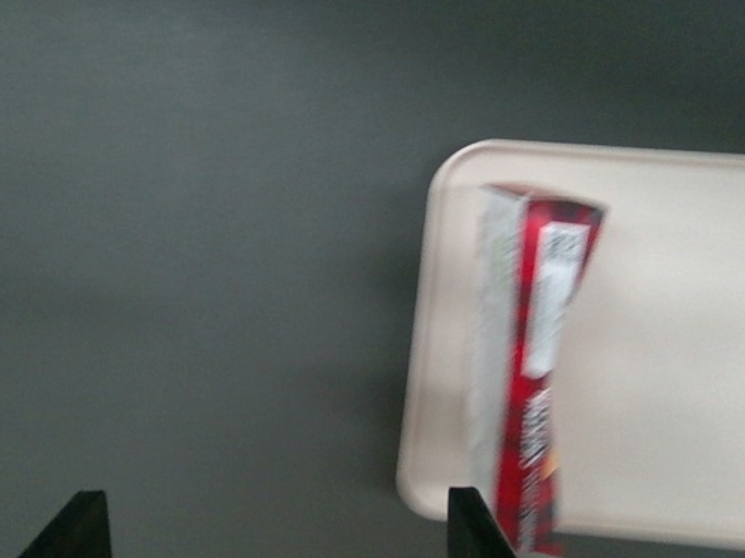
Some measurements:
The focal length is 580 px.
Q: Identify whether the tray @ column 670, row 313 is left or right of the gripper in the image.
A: Right.
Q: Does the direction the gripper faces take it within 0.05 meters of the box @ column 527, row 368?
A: No.
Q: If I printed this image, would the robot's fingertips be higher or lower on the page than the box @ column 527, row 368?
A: Lower.
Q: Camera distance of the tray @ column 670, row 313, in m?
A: 0.379 meters.
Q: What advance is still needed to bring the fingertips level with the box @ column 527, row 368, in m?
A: 0.123 meters.
